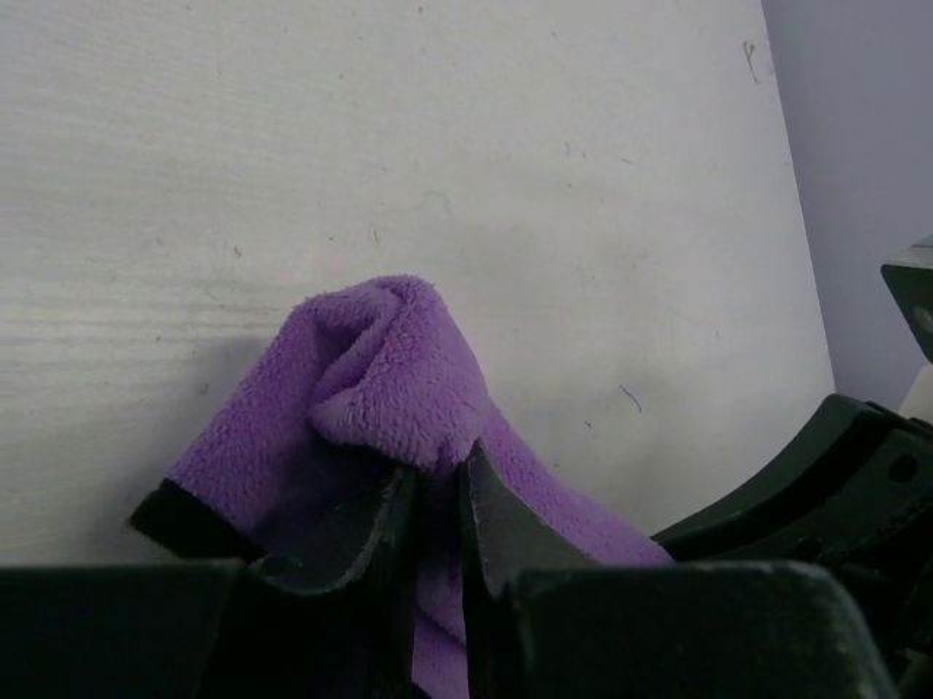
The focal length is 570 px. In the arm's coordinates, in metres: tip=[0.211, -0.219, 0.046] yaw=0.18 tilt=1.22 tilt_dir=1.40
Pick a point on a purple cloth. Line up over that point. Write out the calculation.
Purple cloth: pixel (371, 364)
Going straight down, the gripper lands at: (357, 454)
Error right in the image ≈ -0.032 m (measured parallel to the ground, though from here the point appears right of the landing spot)
Error up in the image ≈ 0.015 m
Image right, in the arm's axes = (cos(yaw), sin(yaw)) = (cos(0.18), sin(0.18)) = (0.984, 0.179)
Image up, in the arm's axes = (-sin(yaw), cos(yaw)) = (-0.179, 0.984)
Move = error right * image right + error up * image up = -0.032 * (0.984, 0.179) + 0.015 * (-0.179, 0.984) = (-0.034, 0.009) m
New position = tip + move = (0.211, -0.219) + (-0.034, 0.009) = (0.177, -0.210) m
Distance to move = sqrt((-0.034)^2 + 0.009^2) = 0.035 m
Lined up to begin with (within 0.02 m)? 0.035 >= 0.02, so no
